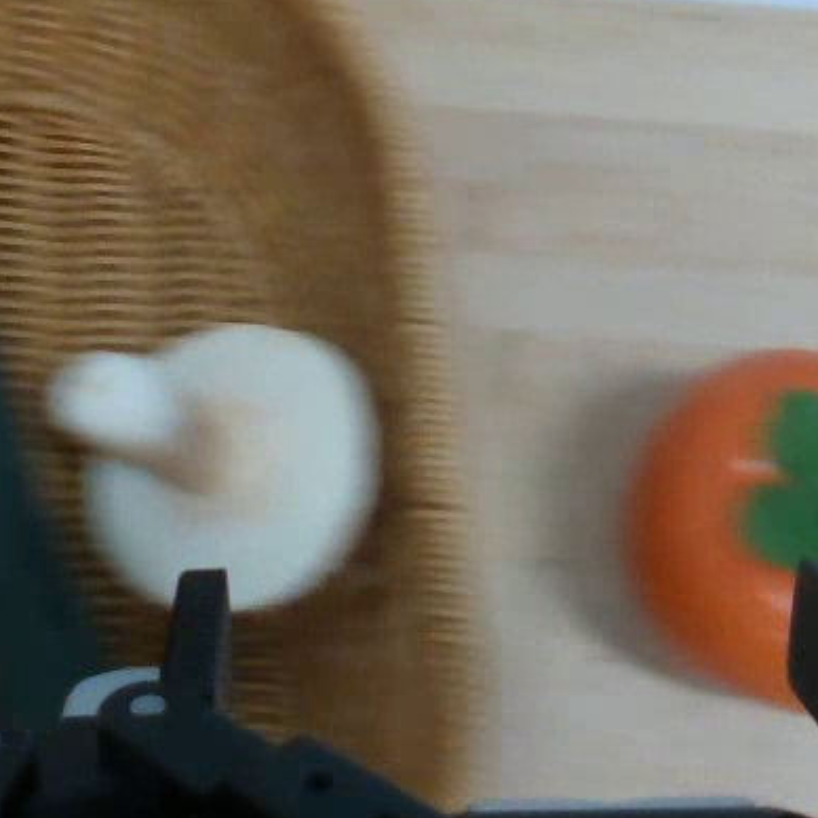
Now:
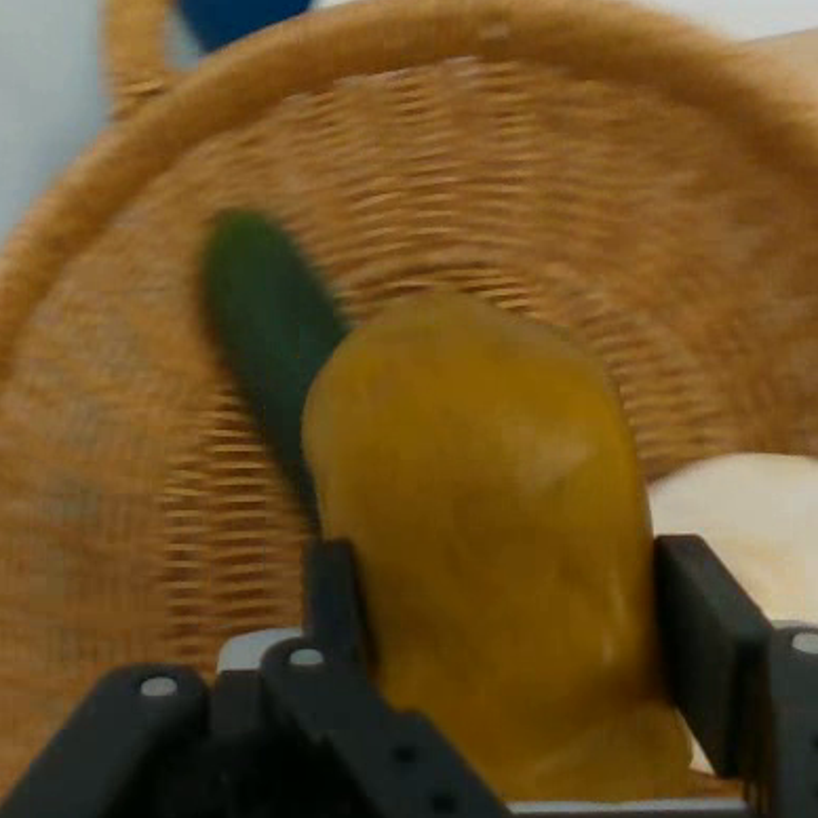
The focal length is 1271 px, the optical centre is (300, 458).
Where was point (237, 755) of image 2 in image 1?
moved
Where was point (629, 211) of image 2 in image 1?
[209, 93]
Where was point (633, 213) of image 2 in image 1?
[213, 96]
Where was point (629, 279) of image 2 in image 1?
[200, 159]
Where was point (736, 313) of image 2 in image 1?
[282, 206]
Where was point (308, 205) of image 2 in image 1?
out of view
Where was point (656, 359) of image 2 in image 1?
[210, 239]
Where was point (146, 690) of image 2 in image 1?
on the gripper
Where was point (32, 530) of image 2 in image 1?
out of view
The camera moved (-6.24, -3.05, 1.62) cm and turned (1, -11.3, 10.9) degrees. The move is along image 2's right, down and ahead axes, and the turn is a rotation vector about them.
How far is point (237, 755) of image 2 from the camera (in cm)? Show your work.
Same point in image 1: it moved, so can't triangulate
Depth: about 13.9 cm
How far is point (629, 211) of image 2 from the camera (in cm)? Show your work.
Same point in image 1: (209, 93)
Lens distortion: small
With the camera's turn undone = (209, 93) rotated by (-1, 11.3, -10.9) degrees = (394, 117)
Parallax in x = 394 - 629 = -235 px
Pixels from centre = 394 - 300 = 94 px
Depth = (focal length * move right - pixels from centre * move ahead) / parallax = (1271 * (-6.24) - 94 * 1.62) / (-235) = (-7931.04 - 152.28) / (-235) = -8083.32 / (-235) = 34.4 cm
